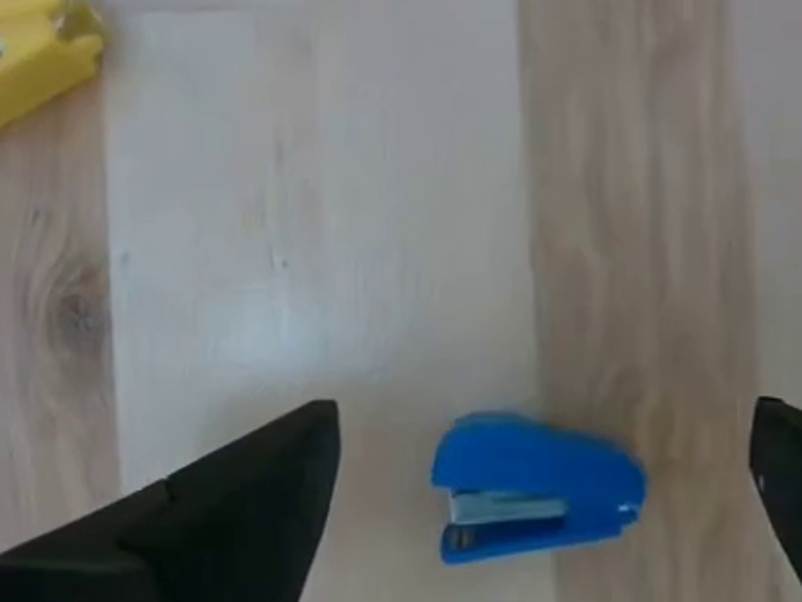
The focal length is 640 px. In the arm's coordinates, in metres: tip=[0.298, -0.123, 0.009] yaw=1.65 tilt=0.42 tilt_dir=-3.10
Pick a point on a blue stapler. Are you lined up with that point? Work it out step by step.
Blue stapler: pixel (546, 485)
Where the gripper would land: (543, 421)
Gap right in the picture ≈ 0.000 m
Gap up in the picture ≈ -0.011 m
Picture right, in the arm's axes = (cos(yaw), sin(yaw)) = (cos(1.65), sin(1.65)) = (-0.079, 0.997)
Picture up, in the arm's axes = (-sin(yaw), cos(yaw)) = (-0.997, -0.079)
Move = gap right × picture right + gap up × picture up = 0.000 × (-0.079, 0.997) + (-0.011) × (-0.997, -0.079) = (0.011, 0.001) m
New position = tip + move = (0.298, -0.123) + (0.011, 0.001) = (0.309, -0.122) m
Length of the move = √(0.011² + 0.001²) = 0.011 m
Lined up (within 0.02 m)? 0.011 < 0.02, so yes
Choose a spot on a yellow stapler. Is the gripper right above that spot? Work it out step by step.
Yellow stapler: pixel (4, 46)
Where the gripper would land: (543, 421)
Gap right in the picture ≈ -0.100 m
Gap up in the picture ≈ 0.069 m
Picture right, in the arm's axes = (cos(yaw), sin(yaw)) = (cos(1.65), sin(1.65)) = (-0.079, 0.997)
Picture up, in the arm's axes = (-sin(yaw), cos(yaw)) = (-0.997, -0.079)
Move = gap right × picture right + gap up × picture up = -0.100 × (-0.079, 0.997) + 0.069 × (-0.997, -0.079) = (-0.061, -0.105) m
New position = tip + move = (0.298, -0.123) + (-0.061, -0.105) = (0.237, -0.228) m
Length of the move = √((-0.061)² + (-0.105)²) = 0.121 m
Lined up (within 0.02 m)? 0.121 ≥ 0.02, so no
